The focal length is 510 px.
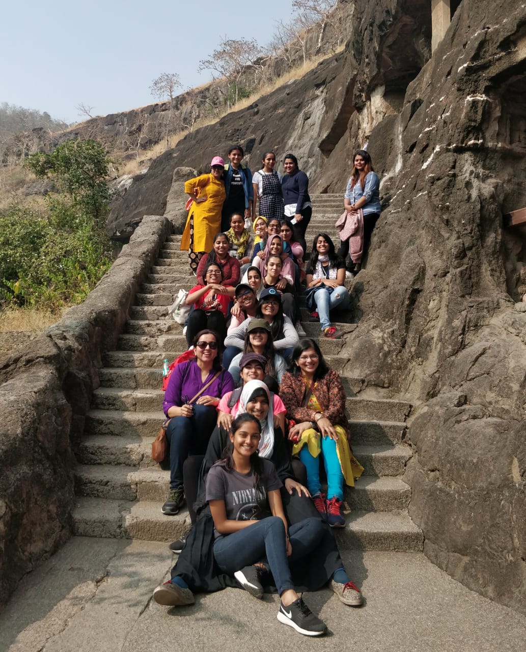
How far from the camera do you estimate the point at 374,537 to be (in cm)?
372

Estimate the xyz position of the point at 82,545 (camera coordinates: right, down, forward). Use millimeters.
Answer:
(-1309, 1592, 3674)

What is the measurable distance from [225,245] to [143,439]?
233cm

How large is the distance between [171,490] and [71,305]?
564 cm

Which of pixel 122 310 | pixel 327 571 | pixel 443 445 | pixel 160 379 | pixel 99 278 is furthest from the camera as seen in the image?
pixel 99 278

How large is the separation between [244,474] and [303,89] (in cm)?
2282

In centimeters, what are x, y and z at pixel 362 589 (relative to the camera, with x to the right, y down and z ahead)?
(64, 168, 324)

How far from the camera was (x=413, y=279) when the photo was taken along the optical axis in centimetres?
523

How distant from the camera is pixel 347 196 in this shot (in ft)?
21.8

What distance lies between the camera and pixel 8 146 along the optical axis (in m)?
52.5

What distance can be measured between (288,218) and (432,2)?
18.0 ft

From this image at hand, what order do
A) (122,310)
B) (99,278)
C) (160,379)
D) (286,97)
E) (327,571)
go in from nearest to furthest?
1. (327,571)
2. (160,379)
3. (122,310)
4. (99,278)
5. (286,97)

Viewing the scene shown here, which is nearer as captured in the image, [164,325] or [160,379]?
[160,379]

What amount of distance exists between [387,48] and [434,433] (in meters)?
10.0

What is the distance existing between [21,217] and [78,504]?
10889mm

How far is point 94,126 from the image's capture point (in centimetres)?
5162

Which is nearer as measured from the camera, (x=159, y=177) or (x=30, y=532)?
(x=30, y=532)

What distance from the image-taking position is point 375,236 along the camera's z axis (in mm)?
6266

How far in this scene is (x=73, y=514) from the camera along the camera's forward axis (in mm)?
3852

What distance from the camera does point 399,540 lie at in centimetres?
374

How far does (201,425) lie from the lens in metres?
3.93

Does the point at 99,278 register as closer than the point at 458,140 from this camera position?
No

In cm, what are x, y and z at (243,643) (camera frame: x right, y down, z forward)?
(-11, 169, 271)
